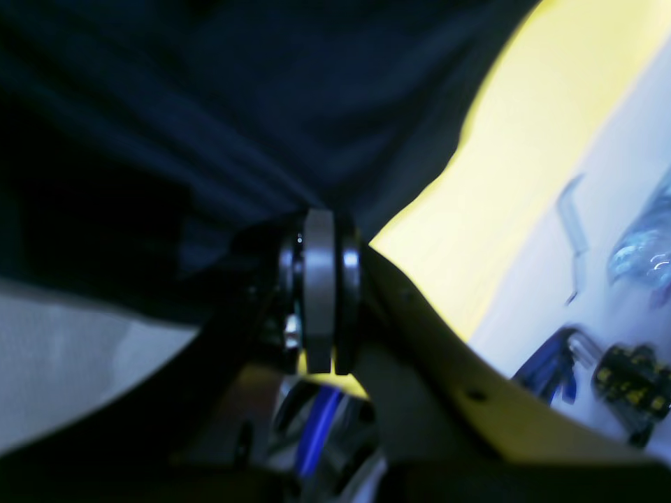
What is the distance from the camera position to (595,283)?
1.644 feet

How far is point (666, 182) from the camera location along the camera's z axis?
50.0 centimetres

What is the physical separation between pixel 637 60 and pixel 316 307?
41.5cm

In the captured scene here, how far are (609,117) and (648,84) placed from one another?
0.07 m

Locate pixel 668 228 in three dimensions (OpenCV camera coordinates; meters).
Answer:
(0.423, -0.030, 0.495)

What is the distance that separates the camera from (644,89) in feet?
1.23

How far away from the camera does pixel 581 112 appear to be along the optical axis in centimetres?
32.7

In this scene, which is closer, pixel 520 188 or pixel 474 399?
pixel 474 399

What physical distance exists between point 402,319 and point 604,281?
557 mm

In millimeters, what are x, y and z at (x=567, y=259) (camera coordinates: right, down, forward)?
(253, 9, 425)

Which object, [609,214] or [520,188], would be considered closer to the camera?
[520,188]

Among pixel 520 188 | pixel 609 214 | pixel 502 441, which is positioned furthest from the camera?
pixel 609 214

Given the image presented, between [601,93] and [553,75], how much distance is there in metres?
0.08

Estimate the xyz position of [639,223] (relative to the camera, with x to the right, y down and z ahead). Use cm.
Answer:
(39.2, -3.6, 50.3)

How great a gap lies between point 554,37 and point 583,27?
0.114 feet

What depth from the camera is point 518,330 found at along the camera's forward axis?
0.42 m

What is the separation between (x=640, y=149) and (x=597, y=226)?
0.09 m

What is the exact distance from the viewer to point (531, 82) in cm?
27.5

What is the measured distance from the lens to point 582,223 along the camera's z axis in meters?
0.41

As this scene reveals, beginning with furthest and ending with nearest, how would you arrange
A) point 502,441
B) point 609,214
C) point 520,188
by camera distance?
point 609,214 > point 520,188 > point 502,441

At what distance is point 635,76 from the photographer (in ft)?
1.16

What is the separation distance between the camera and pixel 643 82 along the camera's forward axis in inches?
14.47
